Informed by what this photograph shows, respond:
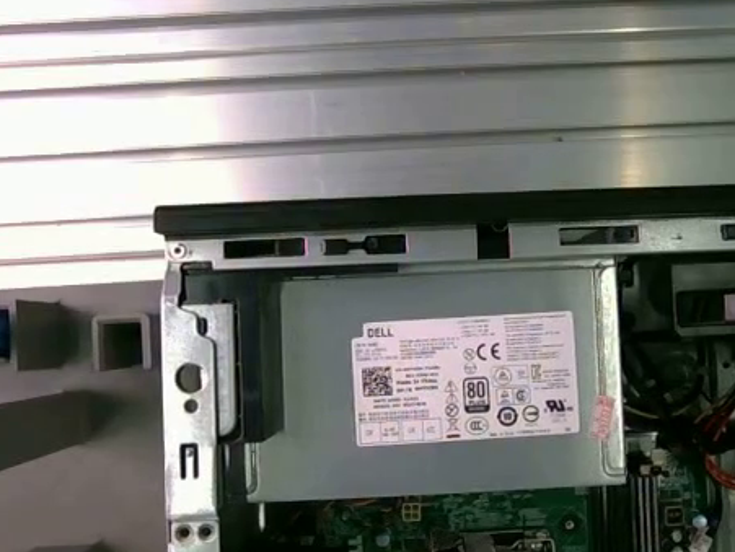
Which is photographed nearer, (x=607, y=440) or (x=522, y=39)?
(x=607, y=440)

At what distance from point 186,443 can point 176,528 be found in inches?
1.06

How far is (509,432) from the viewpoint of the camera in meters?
0.216

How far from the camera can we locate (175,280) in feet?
0.711

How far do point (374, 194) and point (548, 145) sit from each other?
10.9 cm

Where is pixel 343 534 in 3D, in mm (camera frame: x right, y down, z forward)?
(-13, 144, 354)

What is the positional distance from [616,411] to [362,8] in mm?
291

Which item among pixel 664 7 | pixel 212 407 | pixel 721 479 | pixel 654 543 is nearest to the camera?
pixel 212 407

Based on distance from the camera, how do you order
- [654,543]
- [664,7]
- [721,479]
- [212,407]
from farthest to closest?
[664,7], [654,543], [721,479], [212,407]

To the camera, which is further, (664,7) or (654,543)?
(664,7)

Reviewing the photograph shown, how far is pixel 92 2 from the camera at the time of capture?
0.408 m

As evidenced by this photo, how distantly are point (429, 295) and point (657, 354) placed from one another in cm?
20.5

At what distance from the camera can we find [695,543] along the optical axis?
1.074 ft

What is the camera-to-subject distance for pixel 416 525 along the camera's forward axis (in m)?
0.349

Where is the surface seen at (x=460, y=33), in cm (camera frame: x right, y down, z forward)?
(5.7, -14.7, 39.2)

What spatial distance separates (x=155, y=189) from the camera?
0.397 metres

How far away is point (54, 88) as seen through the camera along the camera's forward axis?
1.332 ft

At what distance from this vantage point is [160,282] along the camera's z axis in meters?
0.388

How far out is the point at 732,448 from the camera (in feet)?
1.019

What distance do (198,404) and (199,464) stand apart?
0.75 inches

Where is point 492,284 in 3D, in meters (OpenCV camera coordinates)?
(0.043, 0.003, 0.220)

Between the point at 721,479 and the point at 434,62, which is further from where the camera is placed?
the point at 434,62

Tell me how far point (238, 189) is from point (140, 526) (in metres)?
0.204
